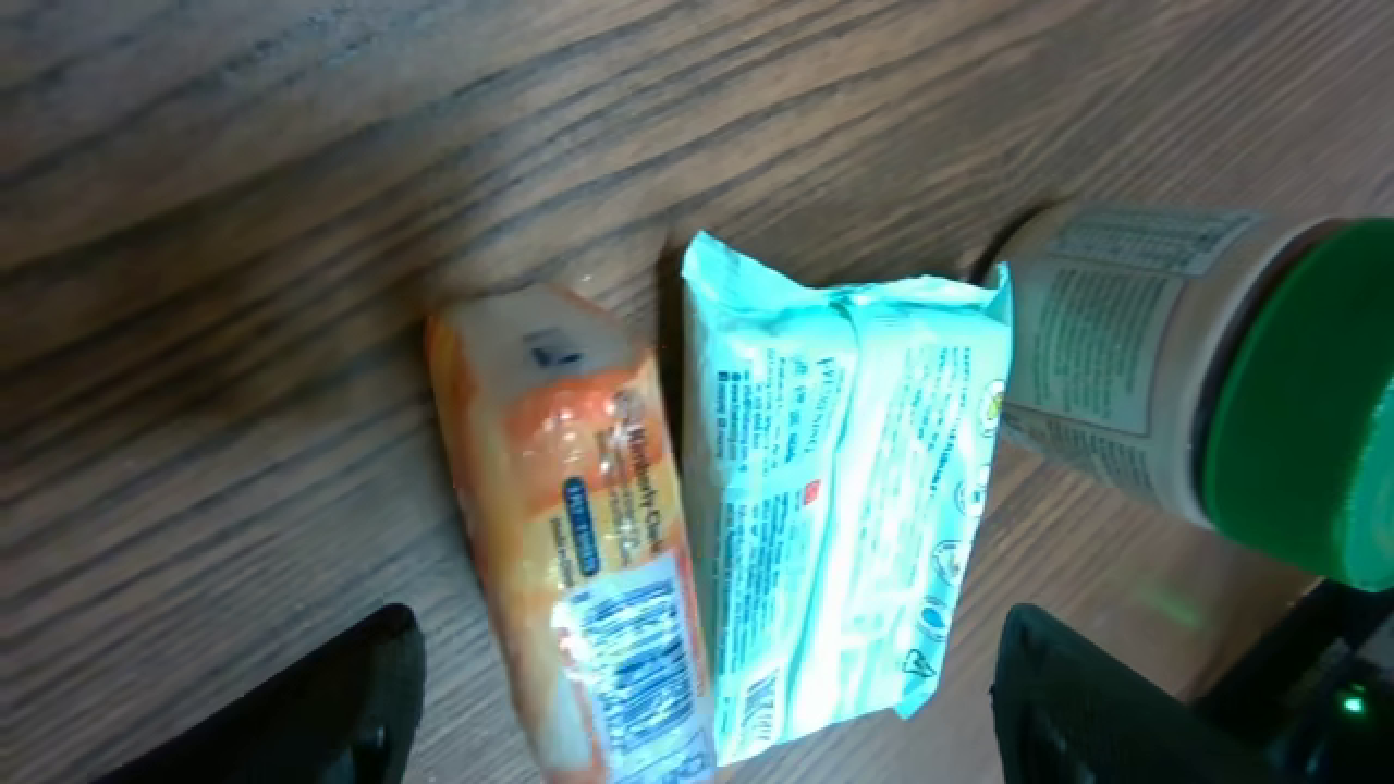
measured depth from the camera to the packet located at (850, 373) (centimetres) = 13
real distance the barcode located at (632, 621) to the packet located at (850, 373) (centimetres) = 6
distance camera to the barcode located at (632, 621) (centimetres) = 9
